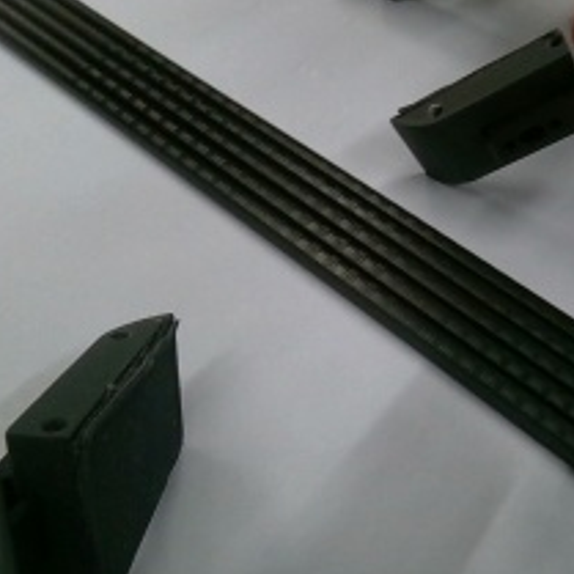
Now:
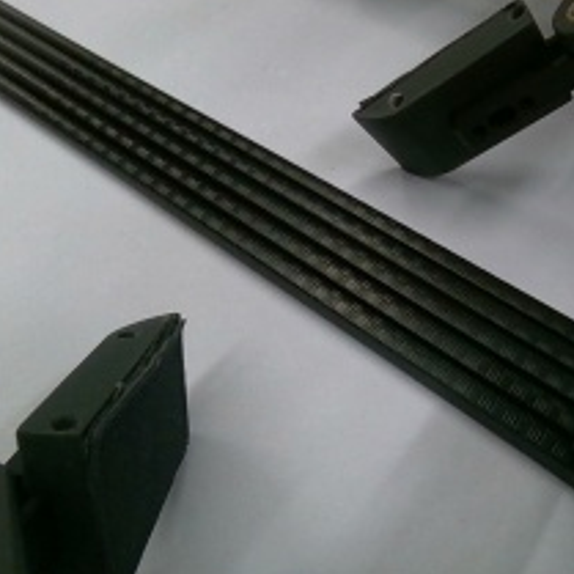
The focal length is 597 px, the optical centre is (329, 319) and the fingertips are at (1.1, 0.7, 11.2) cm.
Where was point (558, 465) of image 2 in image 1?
[569, 453]
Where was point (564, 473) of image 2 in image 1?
[573, 460]
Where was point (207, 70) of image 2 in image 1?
[244, 63]
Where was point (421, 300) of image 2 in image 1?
[445, 294]
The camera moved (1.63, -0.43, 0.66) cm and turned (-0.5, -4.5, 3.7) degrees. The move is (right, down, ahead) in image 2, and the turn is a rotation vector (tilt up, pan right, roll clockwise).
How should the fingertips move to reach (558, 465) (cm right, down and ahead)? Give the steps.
In image 1: (569, 453)
Lens distortion: small
With the camera's turn undone = (569, 453) rotated by (0.5, 4.5, -3.7) degrees = (633, 434)
Disparity in x = 633 - 558 = 75 px
Pixels from centre = 633 - 329 = 304 px
Depth = (focal length · move right - pixels from centre · move ahead) / disparity = (597 · 1.63 - 304 · 0.66) / 75 = (973.11 - 200.64) / 75 = 772.47 / 75 = 10.3 cm
Right of the camera = (x - centre x) · depth / focal length = (558 - 329) · 10.3 / 597 = 4.0 cm
Down from the camera = (y - centre y) · depth / focal length = (465 - 319) · 10.3 / 597 = 2.5 cm
From the fingertips = (right, down, depth) - fingertips = (4.0, 2.5, 10.3) - (1.1, 0.7, 11.2) = (2.9, 1.8, -0.9) cm
Between the fingers? maybe
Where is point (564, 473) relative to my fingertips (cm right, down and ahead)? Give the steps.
In image 1: (573, 460)
Lens distortion: small
With the camera's turn undone = (573, 460) rotated by (0.5, 4.5, -3.7) degrees = (638, 441)
Disparity in x = 638 - 564 = 74 px
Pixels from centre = 638 - 329 = 309 px
Depth = (focal length · move right - pixels from centre · move ahead) / disparity = (597 · 1.63 - 309 · 0.66) / 74 = (973.11 - 203.94) / 74 = 769.17 / 74 = 10.4 cm
Right of the camera = (x - centre x) · depth / focal length = (564 - 329) · 10.4 / 597 = 4.1 cm
Down from the camera = (y - centre y) · depth / focal length = (473 - 319) · 10.4 / 597 = 2.7 cm
From the fingertips = (right, down, depth) - fingertips = (4.1, 2.7, 10.4) - (1.1, 0.7, 11.2) = (3.0, 2.0, -0.8) cm
Between the fingers? maybe
